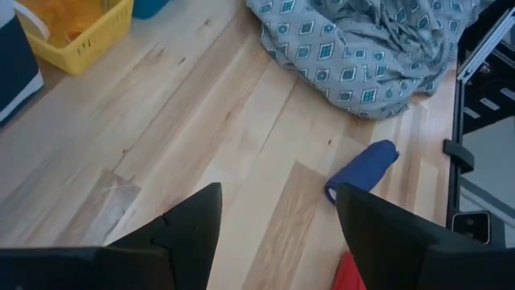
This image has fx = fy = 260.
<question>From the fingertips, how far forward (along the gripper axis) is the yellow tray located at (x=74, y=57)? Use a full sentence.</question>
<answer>The fingertips would draw even with the yellow tray located at (x=74, y=57) after a forward move of 16.5 centimetres.</answer>
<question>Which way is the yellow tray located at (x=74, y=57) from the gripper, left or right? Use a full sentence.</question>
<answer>Compared with the jaws, the yellow tray located at (x=74, y=57) is off to the left.</answer>
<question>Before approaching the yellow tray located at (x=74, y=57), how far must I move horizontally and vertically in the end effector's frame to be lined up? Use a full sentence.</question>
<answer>Aligning the claw with the yellow tray located at (x=74, y=57) in the gripper's frame takes 18.8 centimetres to the left and 5.2 centimetres up.</answer>
